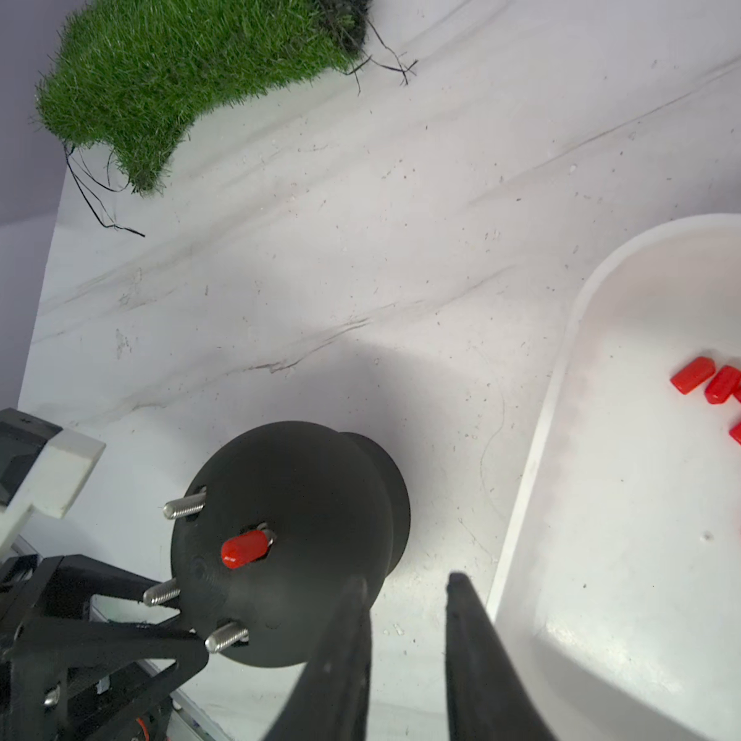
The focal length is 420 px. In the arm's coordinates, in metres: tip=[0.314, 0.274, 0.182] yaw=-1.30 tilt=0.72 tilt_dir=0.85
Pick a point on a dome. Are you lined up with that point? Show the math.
Dome: at (305, 488)
Spot straight below the gripper: (526, 490)
Gap right in the image: about -0.092 m
Gap up in the image: about 0.005 m
Image right, in the arm's axes = (cos(yaw), sin(yaw)) = (cos(-1.30), sin(-1.30)) = (0.267, -0.964)
Image up, in the arm's axes = (-sin(yaw), cos(yaw)) = (0.964, 0.267)
Move = gap right * image right + gap up * image up = -0.092 * (0.267, -0.964) + 0.005 * (0.964, 0.267) = (-0.020, 0.090) m
New position = tip + move = (0.314, 0.274) + (-0.020, 0.090) = (0.294, 0.364) m
Length of the move = sqrt((-0.020)^2 + 0.090^2) = 0.092 m
Lined up (within 0.02 m)? 0.092 >= 0.02, so no
